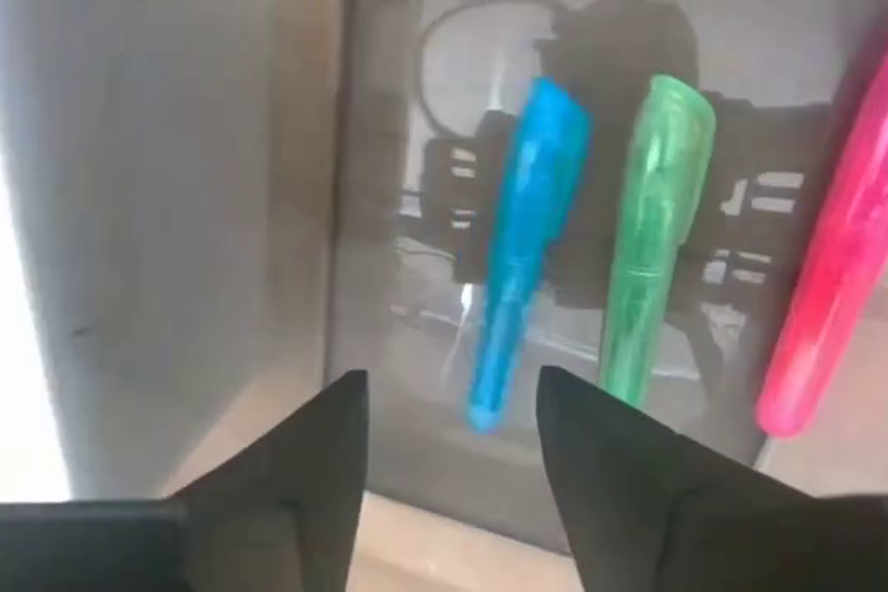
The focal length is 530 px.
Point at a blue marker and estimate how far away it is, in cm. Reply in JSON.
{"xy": [523, 247], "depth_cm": 12.3}
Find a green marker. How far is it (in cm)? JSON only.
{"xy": [655, 232], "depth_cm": 11.4}
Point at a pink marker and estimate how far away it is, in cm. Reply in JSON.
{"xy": [846, 247], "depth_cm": 10.3}
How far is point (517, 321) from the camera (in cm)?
13.3
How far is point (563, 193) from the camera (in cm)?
11.9
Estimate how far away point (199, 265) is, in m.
0.110
